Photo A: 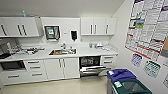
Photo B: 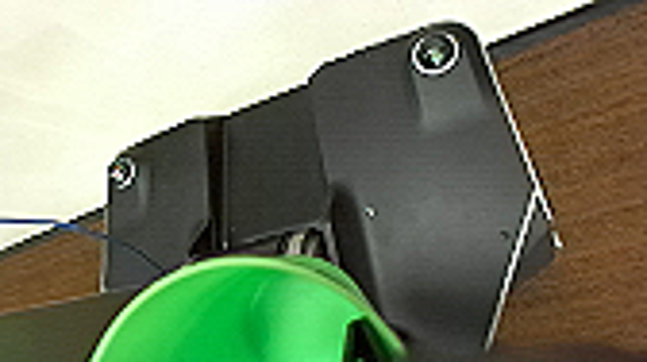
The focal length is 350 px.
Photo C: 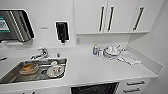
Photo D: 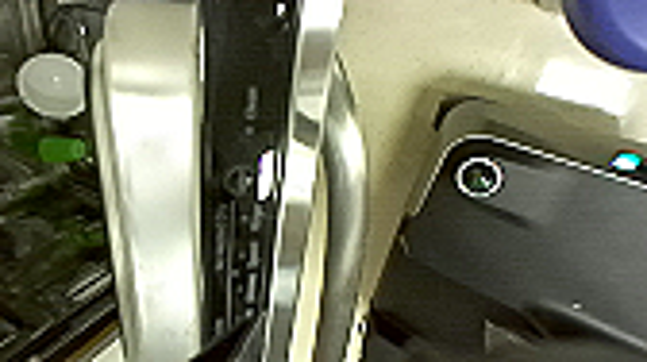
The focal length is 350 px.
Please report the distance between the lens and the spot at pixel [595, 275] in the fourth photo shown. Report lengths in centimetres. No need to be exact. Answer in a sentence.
The distance from the camera to the spot at pixel [595, 275] in the fourth photo shown comes out to 44 cm.
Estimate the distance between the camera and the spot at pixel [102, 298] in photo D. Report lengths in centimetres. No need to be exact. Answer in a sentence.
The spot at pixel [102, 298] in photo D is at a depth of 69 cm.
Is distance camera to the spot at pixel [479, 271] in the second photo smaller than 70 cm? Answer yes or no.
Yes.
